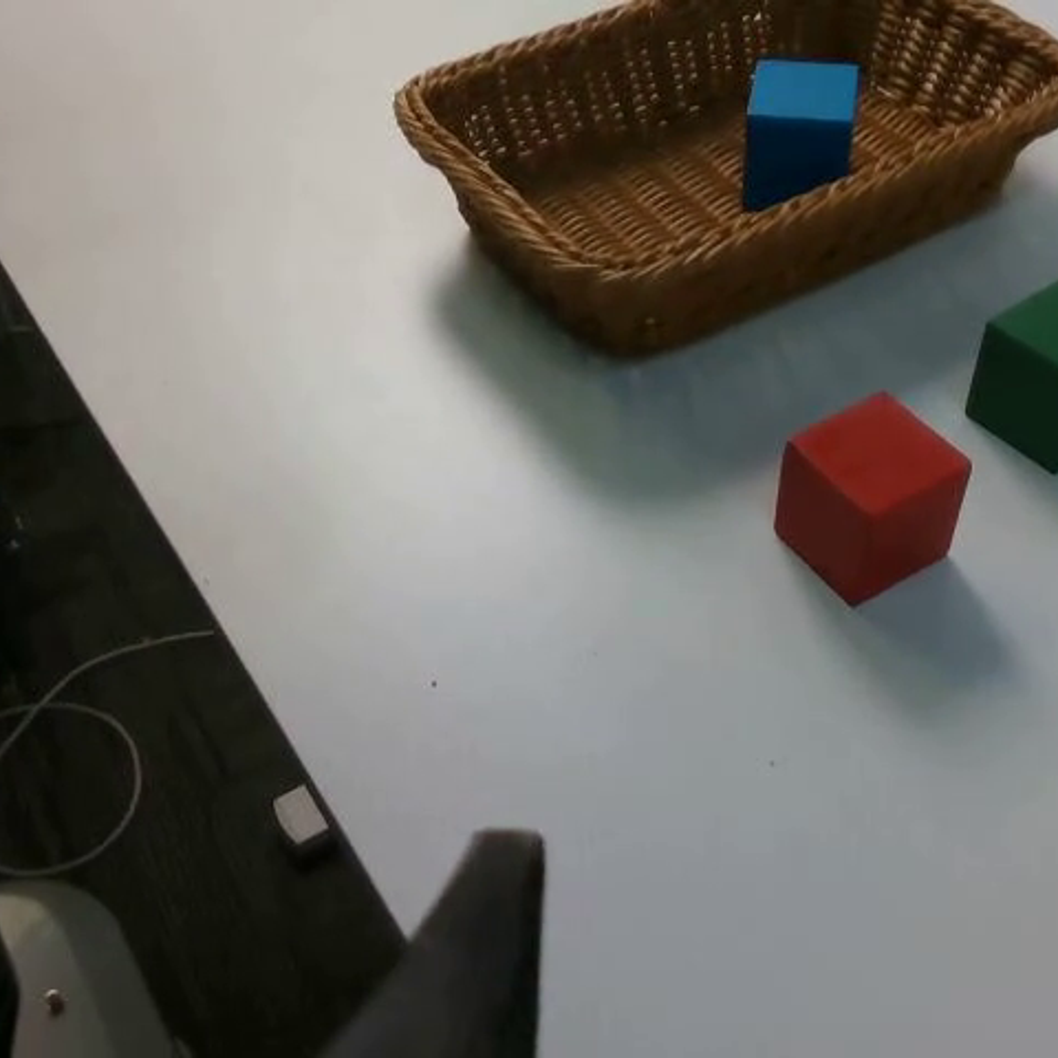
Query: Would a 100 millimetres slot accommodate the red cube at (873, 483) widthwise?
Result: Yes
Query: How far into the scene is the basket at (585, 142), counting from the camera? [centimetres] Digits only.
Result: 70.4
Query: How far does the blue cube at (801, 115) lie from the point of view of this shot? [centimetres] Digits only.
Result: 62.7
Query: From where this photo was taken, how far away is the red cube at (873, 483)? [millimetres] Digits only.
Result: 486
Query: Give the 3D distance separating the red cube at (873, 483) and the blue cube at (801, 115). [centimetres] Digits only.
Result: 22.9
